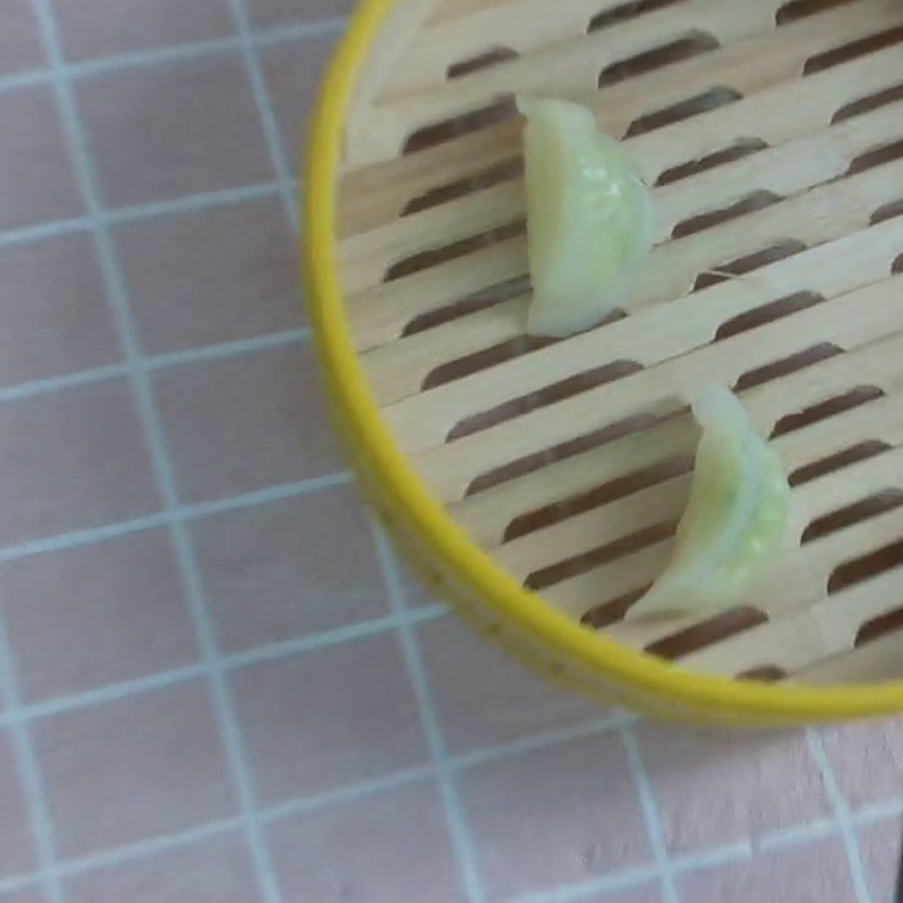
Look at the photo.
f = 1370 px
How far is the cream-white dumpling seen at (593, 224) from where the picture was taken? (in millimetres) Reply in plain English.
The z-distance from the camera to the cream-white dumpling seen at (593, 224) is 324 mm.

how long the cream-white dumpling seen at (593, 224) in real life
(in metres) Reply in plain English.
The real-world length of the cream-white dumpling seen at (593, 224) comes to approximately 0.051 m.

